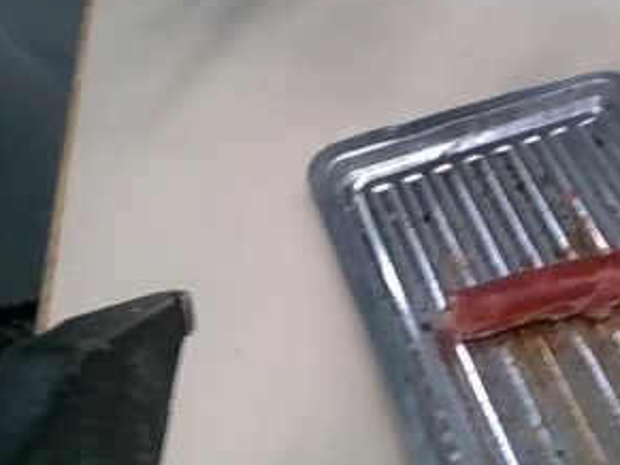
How far away does point x=45, y=378 sit from the point where this was shot?
[A] 7.6 cm
[B] 14.3 cm
-> [A] 7.6 cm
Distance between point x=111, y=463 and point x=399, y=459 please
[A] 20.2 cm
[B] 32.9 cm
-> [A] 20.2 cm
distance from point x=542, y=387 to point x=188, y=169?
[A] 8.7 cm
[B] 2.0 cm
[C] 4.2 cm
[D] 18.0 cm
-> [D] 18.0 cm
How far apart are point x=45, y=378 and point x=254, y=101 in real space, point to point?
[A] 31.6 cm
[B] 17.5 cm
-> [A] 31.6 cm
what depth is point x=194, y=103 at
[A] 21.2 cm
[B] 134.7 cm
[C] 39.2 cm
[D] 72.7 cm
-> [C] 39.2 cm
What's nearer the camera in this picture, point x=188, y=169 or point x=542, y=387?
[A] point x=542, y=387
[B] point x=188, y=169
-> [A] point x=542, y=387
distance camera point x=399, y=459
[A] 27.0 cm
[B] 18.0 cm
[C] 40.4 cm
[D] 12.0 cm
-> [A] 27.0 cm
